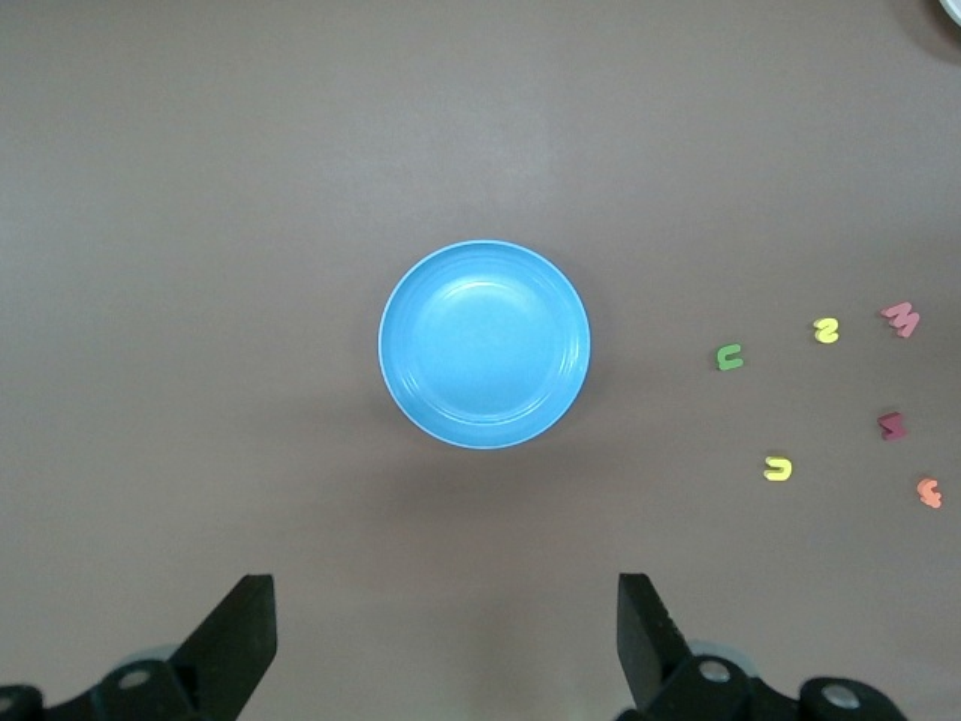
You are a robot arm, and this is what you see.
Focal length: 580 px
Q: In the end effector's frame, what is the left/right and up/down move toward the blue plate at (484, 344)?
A: 0.009 m right and 0.048 m up
Q: Along the gripper's pointing direction, would the blue plate at (484, 344) lie beyond a 0.27 m advance?
A: yep
